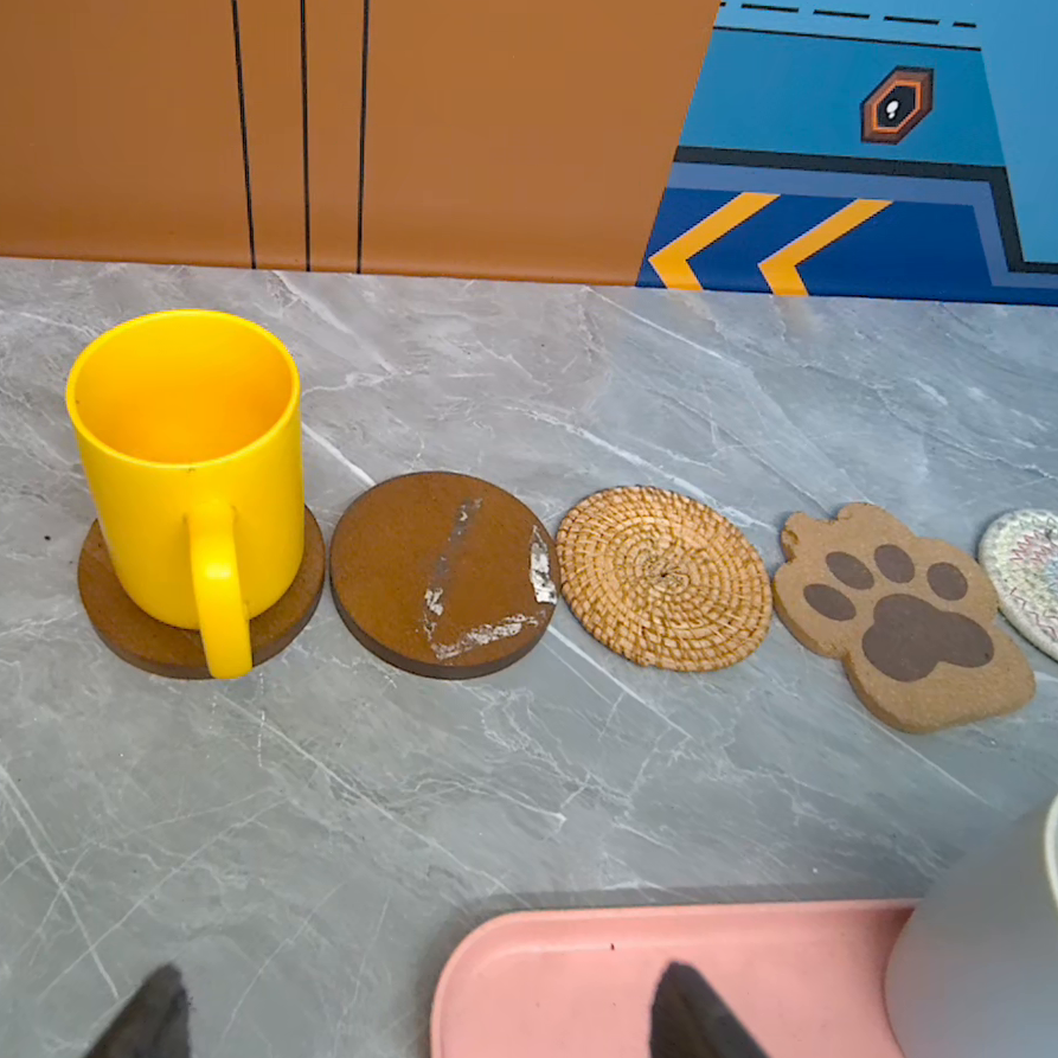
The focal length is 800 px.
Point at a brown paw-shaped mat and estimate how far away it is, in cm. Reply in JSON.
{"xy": [903, 623], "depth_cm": 38.2}
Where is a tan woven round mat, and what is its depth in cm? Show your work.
Pixel: (662, 576)
Edge pixels: (557, 579), (769, 579)
Apparent span = 769 − 557 = 212 px
Real span ≈ 10.7 cm
Depth = focal length × real span ÷ apparent span = 800 × 10.7 ÷ 212 = 40.4 cm
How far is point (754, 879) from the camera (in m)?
0.308
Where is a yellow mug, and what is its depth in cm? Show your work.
Pixel: (188, 479)
Edge pixels: (94, 499), (302, 489)
Apparent span = √((302 − 94)² + (499 − 489)²) = 208 px
Real span ≈ 7.3 cm
Depth = focal length × real span ÷ apparent span = 800 × 7.3 ÷ 208 = 28.1 cm
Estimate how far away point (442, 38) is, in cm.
46.2
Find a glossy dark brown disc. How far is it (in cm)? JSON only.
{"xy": [162, 639], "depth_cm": 33.6}
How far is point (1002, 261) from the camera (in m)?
0.594
